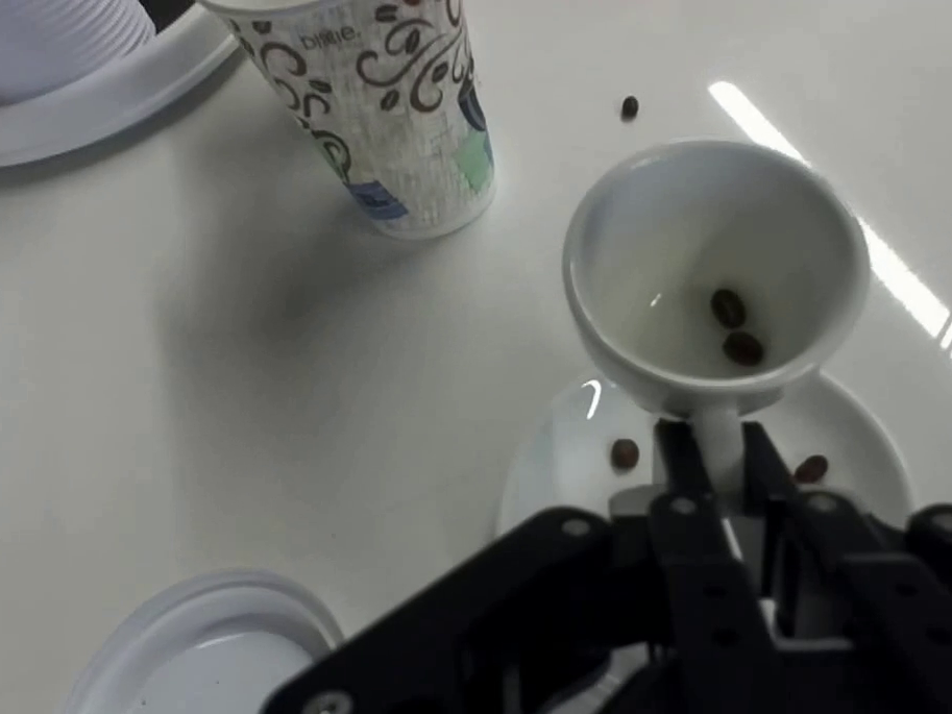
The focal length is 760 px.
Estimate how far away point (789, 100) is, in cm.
33.6
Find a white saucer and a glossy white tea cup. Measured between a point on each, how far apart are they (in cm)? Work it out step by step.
White saucer: pixel (860, 444), depth ≈ 23.2 cm
Glossy white tea cup: pixel (700, 246), depth ≈ 18.6 cm
Gap across the image ≈ 7.7 cm
Depth gap = 23.2 − 18.6 = 4.6 cm
Total distance = √(gap across the image² + depth gap²) = √(7.7² + 4.6²) = 9.0 cm
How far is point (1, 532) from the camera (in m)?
0.290
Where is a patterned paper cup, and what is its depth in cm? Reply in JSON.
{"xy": [398, 131], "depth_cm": 26.5}
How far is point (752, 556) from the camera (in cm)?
14.7
